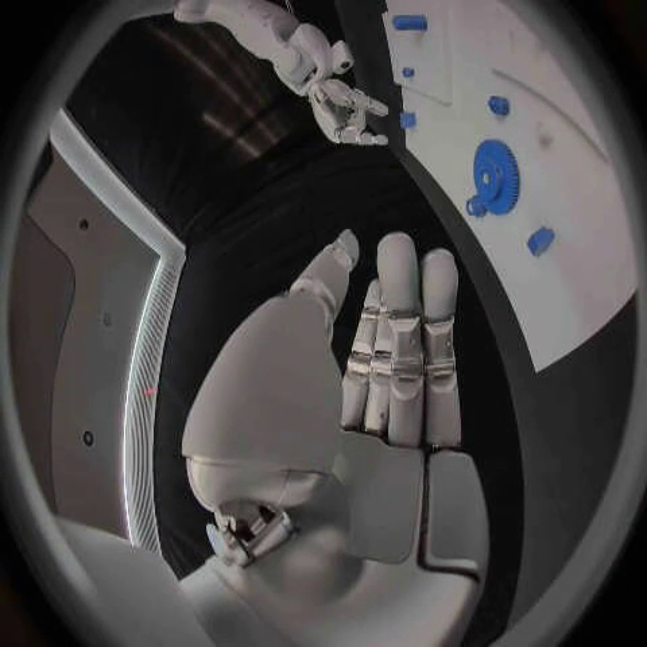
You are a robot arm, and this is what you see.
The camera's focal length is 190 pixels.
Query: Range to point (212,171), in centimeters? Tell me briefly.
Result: Point (212,171) sits 105.7 centimeters from the camera.
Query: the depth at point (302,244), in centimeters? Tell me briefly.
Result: The z-distance from the camera to point (302,244) is 91.8 centimeters.
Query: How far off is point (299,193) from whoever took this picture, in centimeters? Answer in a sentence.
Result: In this image, the depth of point (299,193) is roughly 109.3 centimeters.
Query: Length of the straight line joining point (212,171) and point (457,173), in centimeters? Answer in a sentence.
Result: The segment joining point (212,171) and point (457,173) has a length of 156.6 centimeters.
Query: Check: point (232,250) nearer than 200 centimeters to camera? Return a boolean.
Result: True
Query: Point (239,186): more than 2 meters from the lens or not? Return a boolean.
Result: False
